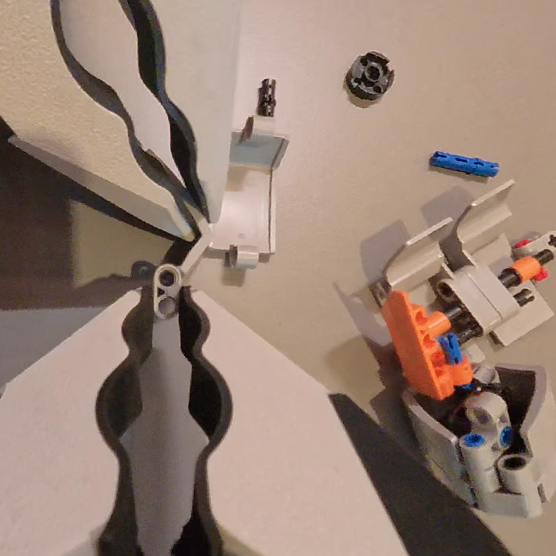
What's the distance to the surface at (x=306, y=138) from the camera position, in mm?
It's about 205 mm away.
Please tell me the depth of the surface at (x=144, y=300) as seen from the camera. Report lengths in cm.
12.1 cm.
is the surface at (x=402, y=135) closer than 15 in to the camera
yes
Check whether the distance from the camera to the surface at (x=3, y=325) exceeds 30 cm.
no
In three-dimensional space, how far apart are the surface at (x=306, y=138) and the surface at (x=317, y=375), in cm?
Approximately 8.5 cm.
